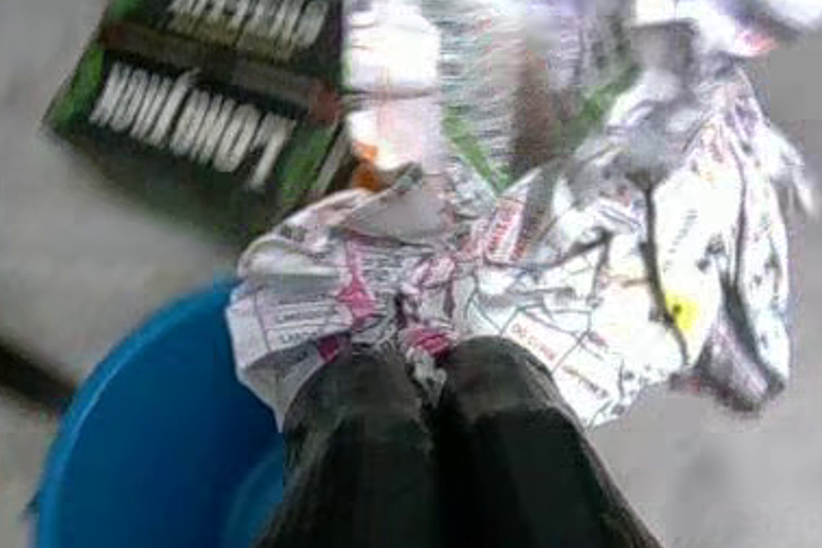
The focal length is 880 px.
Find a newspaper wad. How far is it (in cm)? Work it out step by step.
Pixel: (596, 188)
Edges: (348, 126), (793, 217)
Span in the image = sqrt((793 - 348)^2 + (217 - 126)^2) = 454 px
Real span ≈ 6.9 cm
Depth = focal length * real span / span in the image = 880 * 6.9 / 454 = 13.4 cm
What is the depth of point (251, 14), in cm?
63.3
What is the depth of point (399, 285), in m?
0.116
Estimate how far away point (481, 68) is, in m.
0.132
